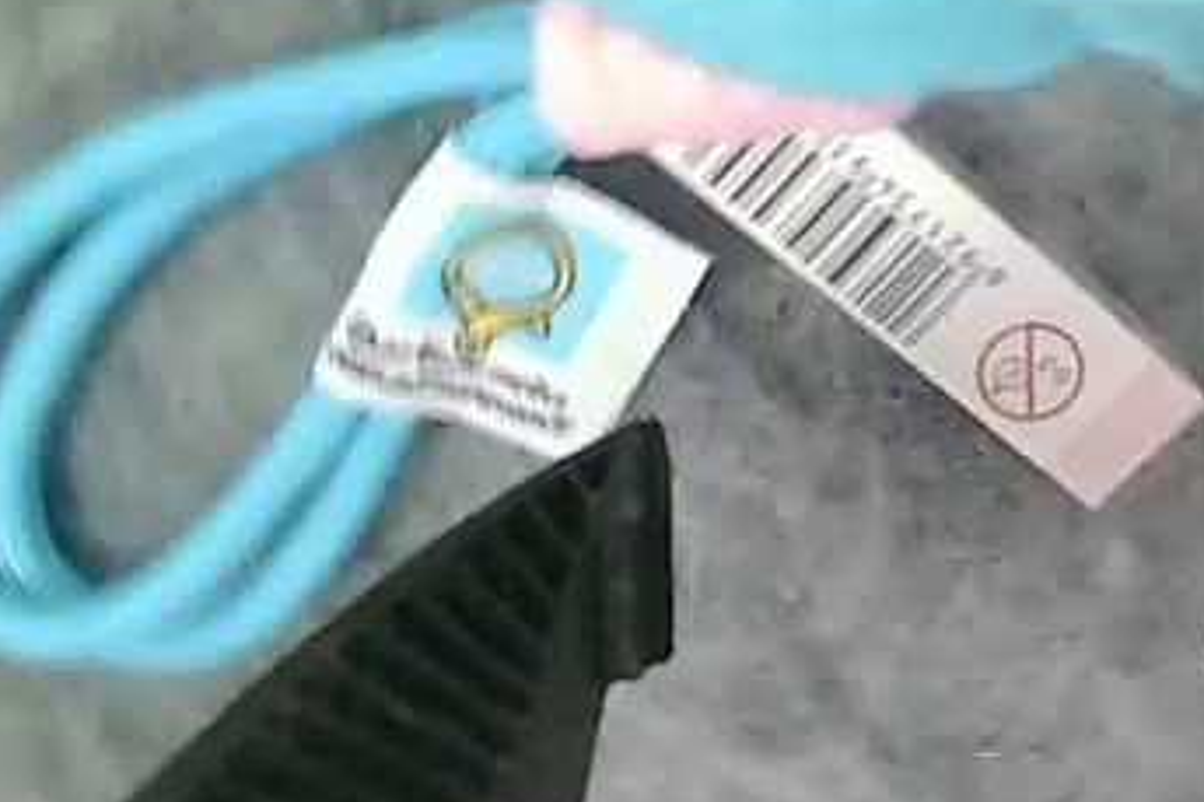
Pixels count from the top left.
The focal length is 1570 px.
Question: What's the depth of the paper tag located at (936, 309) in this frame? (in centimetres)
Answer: 14.5

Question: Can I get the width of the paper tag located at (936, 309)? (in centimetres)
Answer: 1.6

